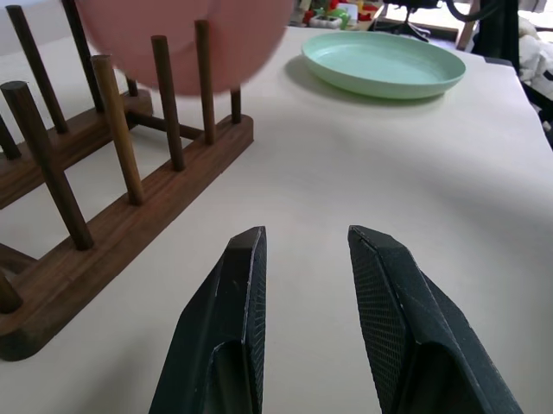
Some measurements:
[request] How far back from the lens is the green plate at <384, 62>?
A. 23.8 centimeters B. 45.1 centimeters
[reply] B
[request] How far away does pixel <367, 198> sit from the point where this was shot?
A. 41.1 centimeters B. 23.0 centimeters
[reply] B
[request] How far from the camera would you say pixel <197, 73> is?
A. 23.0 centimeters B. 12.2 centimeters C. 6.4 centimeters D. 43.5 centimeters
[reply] A
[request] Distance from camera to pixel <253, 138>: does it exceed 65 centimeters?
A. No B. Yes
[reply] A
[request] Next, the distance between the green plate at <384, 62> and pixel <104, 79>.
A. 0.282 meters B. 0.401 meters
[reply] B
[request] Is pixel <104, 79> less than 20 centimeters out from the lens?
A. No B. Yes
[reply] B
